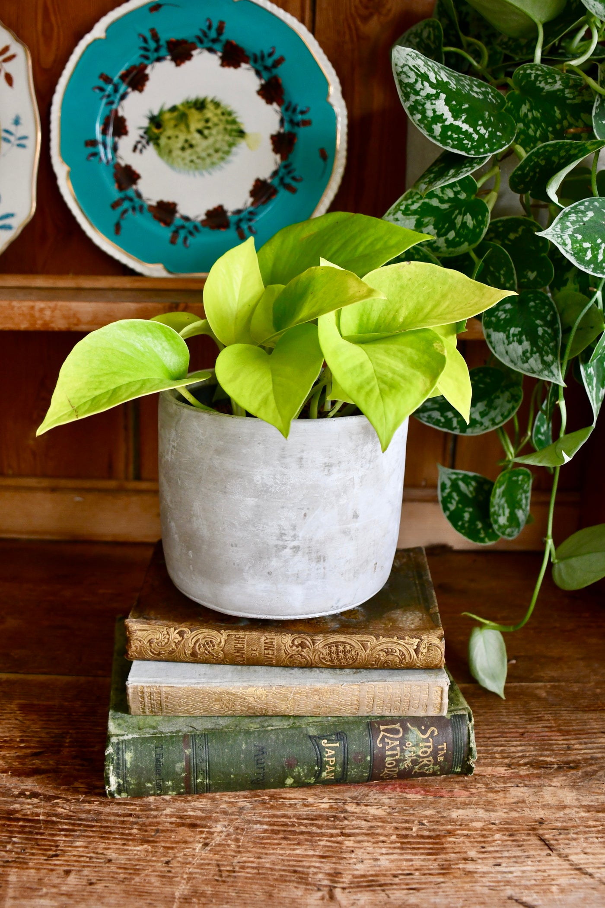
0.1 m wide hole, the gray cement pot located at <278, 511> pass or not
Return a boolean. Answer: False
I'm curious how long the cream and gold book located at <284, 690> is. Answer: 0.189 m.
